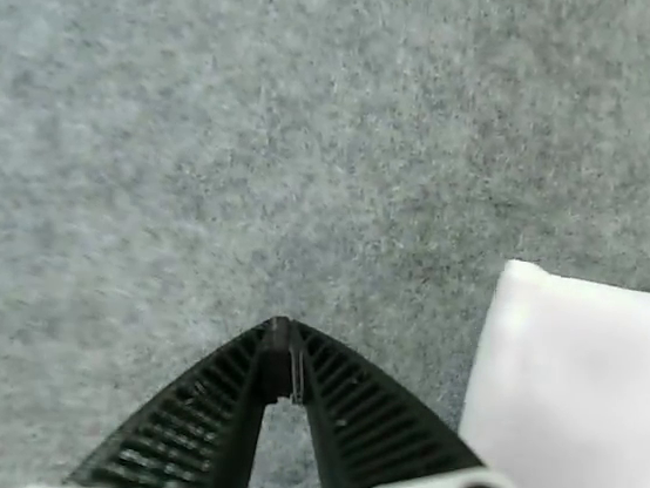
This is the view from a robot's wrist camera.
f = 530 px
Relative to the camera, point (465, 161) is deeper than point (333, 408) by 0.060 meters.
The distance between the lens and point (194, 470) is 0.083 meters.
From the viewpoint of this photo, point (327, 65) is 0.158 meters away.
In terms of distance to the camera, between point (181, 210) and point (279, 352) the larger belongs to point (181, 210).
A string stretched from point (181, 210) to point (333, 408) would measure 0.081 meters.
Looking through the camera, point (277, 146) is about 0.157 meters away.
